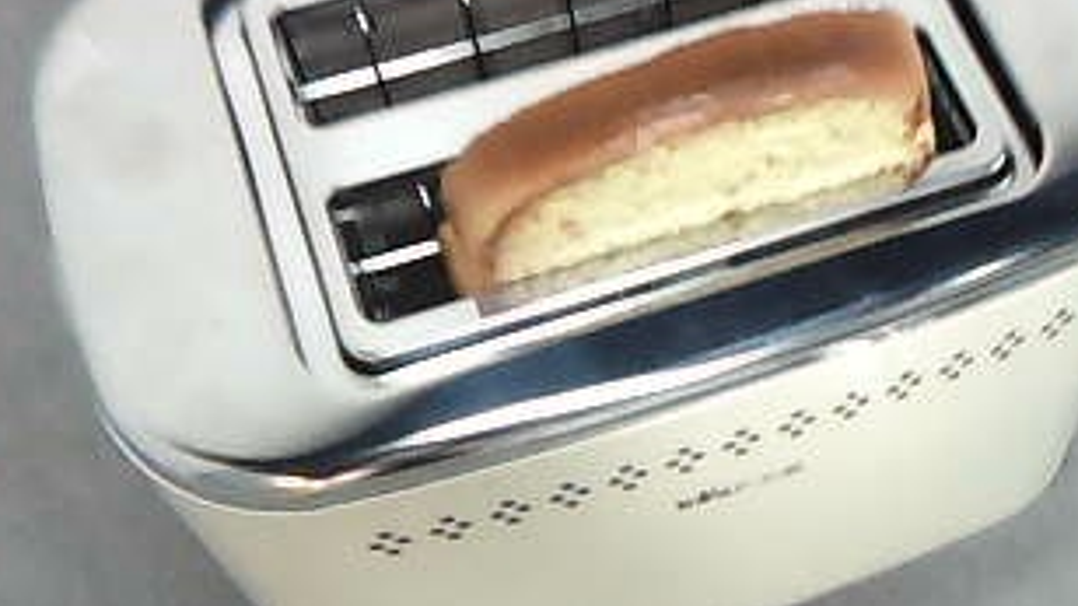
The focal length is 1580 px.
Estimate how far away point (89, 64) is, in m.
0.347
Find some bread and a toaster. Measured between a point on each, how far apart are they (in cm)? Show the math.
Bread: at (740, 127), depth ~ 31.1 cm
Toaster: at (491, 495), depth ~ 33.4 cm
Offset across the image ~ 9.0 cm
Depth offset = 33.4 - 31.1 = 2.3 cm
Straight-line distance = sqrt(offset across the image**2 + depth offset**2) = sqrt(9.0**2 + 2.3**2) = 9.3 cm
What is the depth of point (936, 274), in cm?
33.1
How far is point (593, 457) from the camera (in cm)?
33.2
